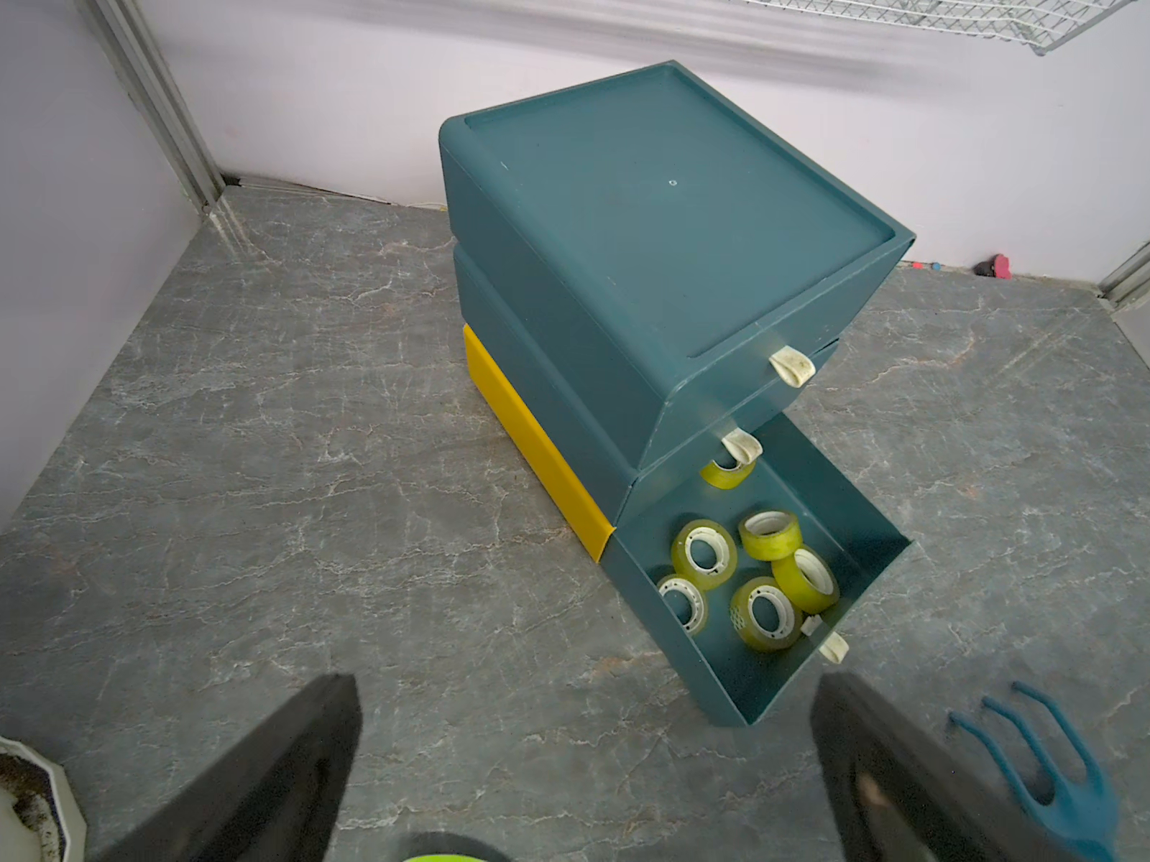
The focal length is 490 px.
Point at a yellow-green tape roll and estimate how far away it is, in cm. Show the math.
Position in the image: (765, 638)
Edge pixels: (738, 634), (788, 601)
Size in pixels = √((788 − 738)² + (634 − 601)²) = 60 px
Physical size ≈ 4.7 cm
Depth = focal length × physical size ÷ size in pixels = 490 × 4.7 ÷ 60 = 38.4 cm
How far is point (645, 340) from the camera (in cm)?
20.4
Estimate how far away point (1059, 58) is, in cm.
47.5
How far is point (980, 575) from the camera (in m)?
0.412
